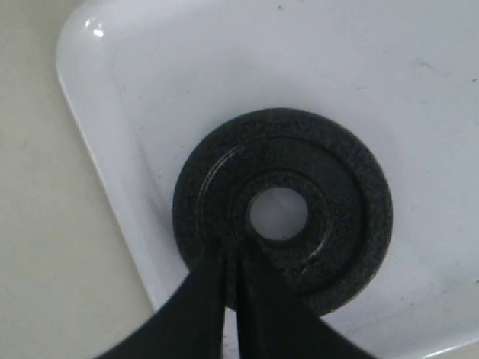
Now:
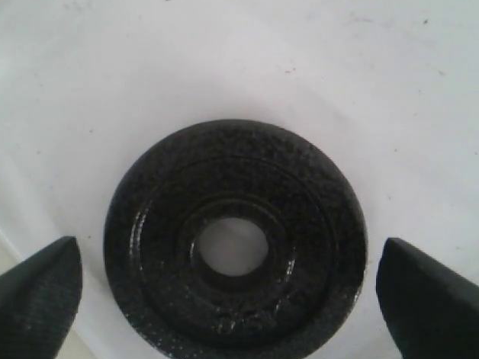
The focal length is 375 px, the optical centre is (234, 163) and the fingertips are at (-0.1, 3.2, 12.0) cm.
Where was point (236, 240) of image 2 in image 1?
[278, 211]
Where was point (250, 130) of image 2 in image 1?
[323, 123]
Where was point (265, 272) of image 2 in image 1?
[300, 240]
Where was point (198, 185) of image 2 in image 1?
[267, 156]
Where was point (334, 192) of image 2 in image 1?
[377, 188]
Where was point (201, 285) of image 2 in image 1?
[248, 235]
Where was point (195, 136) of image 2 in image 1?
[278, 117]
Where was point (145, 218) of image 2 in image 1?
[217, 170]
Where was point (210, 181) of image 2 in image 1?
[278, 154]
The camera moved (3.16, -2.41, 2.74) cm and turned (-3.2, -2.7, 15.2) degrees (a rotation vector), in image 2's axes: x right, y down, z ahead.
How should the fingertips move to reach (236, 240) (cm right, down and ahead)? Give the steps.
In image 1: (278, 211)
Lens distortion: small
With the camera's turn undone = (278, 211) rotated by (3.2, 2.7, -15.2) degrees = (304, 175)
Parallax in x = 304 - 236 = 68 px
Pixels from centre = 304 - 234 = 70 px
Depth = (focal length * move right - pixels from centre * move ahead) / parallax = (375 * 3.16 - 70 * 2.74) / 68 = (1185 - 191.8) / 68 = 993.2 / 68 = 14.6 cm
Right of the camera = (x - centre x) * depth / focal length = (236 - 234) * 14.6 / 375 = 0.1 cm
Down from the camera = (y - centre y) * depth / focal length = (240 - 163) * 14.6 / 375 = 3.0 cm
From the fingertips = (right, down, depth) - fingertips = (0.1, 3.0, 14.6) - (-0.1, 3.2, 12.0) = (0.2, -0.2, 2.6) cm
Between the fingers? no
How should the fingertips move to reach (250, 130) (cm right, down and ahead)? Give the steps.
In image 1: (323, 123)
Lens distortion: small
With the camera's turn undone = (323, 123) rotated by (3.2, 2.7, -15.2) degrees = (326, 76)
Parallax in x = 326 - 250 = 76 px
Pixels from centre = 326 - 234 = 92 px
Depth = (focal length * move right - pixels from centre * move ahead) / parallax = (375 * 3.16 - 92 * 2.74) / 76 = (1185 - 252.08) / 76 = 932.92 / 76 = 12.3 cm
Right of the camera = (x - centre x) * depth / focal length = (250 - 234) * 12.3 / 375 = 0.5 cm
Down from the camera = (y - centre y) * depth / focal length = (130 - 163) * 12.3 / 375 = -1.1 cm
From the fingertips = (right, down, depth) - fingertips = (0.5, -1.1, 12.3) - (-0.1, 3.2, 12.0) = (0.6, -4.3, 0.3) cm
Between the fingers? no
